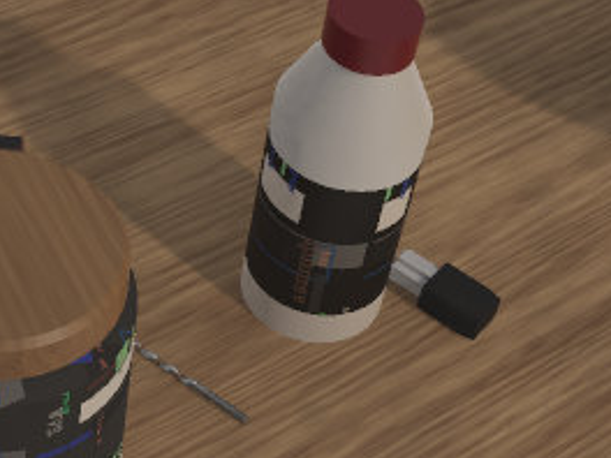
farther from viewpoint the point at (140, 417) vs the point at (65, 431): point at (140, 417)
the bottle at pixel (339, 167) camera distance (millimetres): 506
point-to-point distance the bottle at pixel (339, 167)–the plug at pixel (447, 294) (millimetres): 90
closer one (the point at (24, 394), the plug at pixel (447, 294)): point at (24, 394)
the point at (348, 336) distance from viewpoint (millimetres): 570
